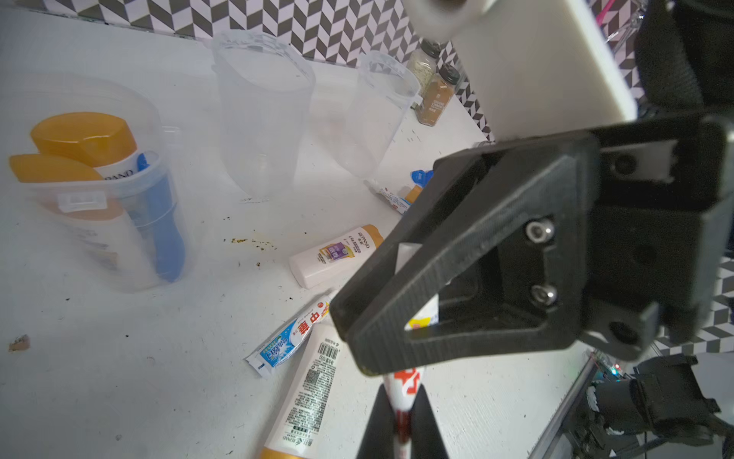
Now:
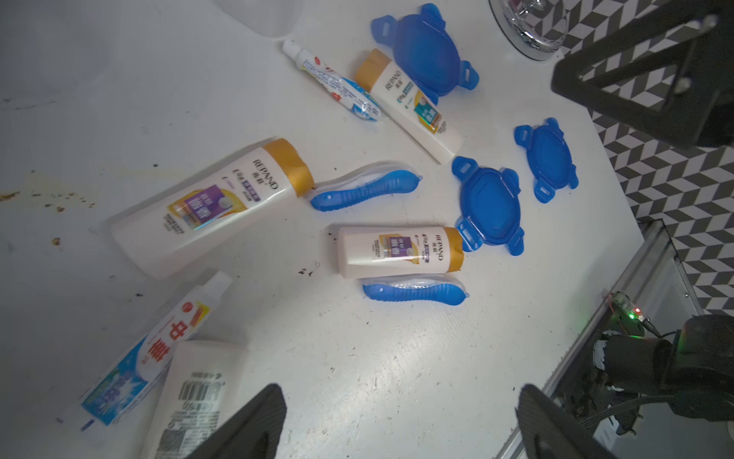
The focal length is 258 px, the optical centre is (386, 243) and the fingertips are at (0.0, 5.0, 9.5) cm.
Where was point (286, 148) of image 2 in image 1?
[373, 229]
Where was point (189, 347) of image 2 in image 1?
[322, 326]
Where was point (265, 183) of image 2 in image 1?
[363, 244]
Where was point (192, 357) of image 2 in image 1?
[324, 330]
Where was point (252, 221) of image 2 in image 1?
[355, 264]
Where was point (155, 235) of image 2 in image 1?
[313, 262]
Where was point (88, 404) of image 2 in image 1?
[263, 353]
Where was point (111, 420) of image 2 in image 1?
[275, 365]
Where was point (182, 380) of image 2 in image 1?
[320, 341]
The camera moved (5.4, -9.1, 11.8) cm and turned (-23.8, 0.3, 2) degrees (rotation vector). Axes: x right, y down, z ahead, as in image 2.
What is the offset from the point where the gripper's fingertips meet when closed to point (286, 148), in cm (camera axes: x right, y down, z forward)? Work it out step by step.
Match in image 1: (373, 229)
Lens distortion: small
With the camera's turn undone = (373, 229) rotated by (23.8, -0.3, -2) degrees = (367, 113)
Parallax in x = 367 − 286 = 81 px
Pixels from centre = 367 − 386 = -19 px
Depth = (focal length × move right − pixels from centre × move ahead) ÷ parallax = (258 × 5.4 − (-19) × 11.8) ÷ 81 = (1393.2 − (-224.2)) ÷ 81 = 1617.4 ÷ 81 = 20.0 cm
Right of the camera ≈ -7.8 cm
Down from the camera ≈ -6.9 cm
From the fingertips = (right, down, depth) − fingertips = (-7.8, -6.9, 20.0) − (0.0, 5.0, 9.5) = (-7.8, -11.9, 10.5) cm
Between the fingers? no
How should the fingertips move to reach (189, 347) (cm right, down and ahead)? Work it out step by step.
Match in image 1: (322, 326)
Lens distortion: small
With the camera's turn undone = (322, 326) rotated by (23.8, -0.3, -2) degrees = (324, 218)
Parallax in x = 324 − 189 = 135 px
Pixels from centre = 324 − 386 = -62 px
Depth = (focal length × move right − pixels from centre × move ahead) ÷ parallax = (258 × 5.4 − (-62) × 11.8) ÷ 135 = (1393.2 − (-731.6)) ÷ 135 = 2124.8 ÷ 135 = 15.7 cm
Right of the camera ≈ -12.2 cm
Down from the camera ≈ 5.9 cm
From the fingertips = (right, down, depth) − fingertips = (-12.2, 5.9, 15.7) − (0.0, 5.0, 9.5) = (-12.2, 0.9, 6.2) cm
Between the fingers? no
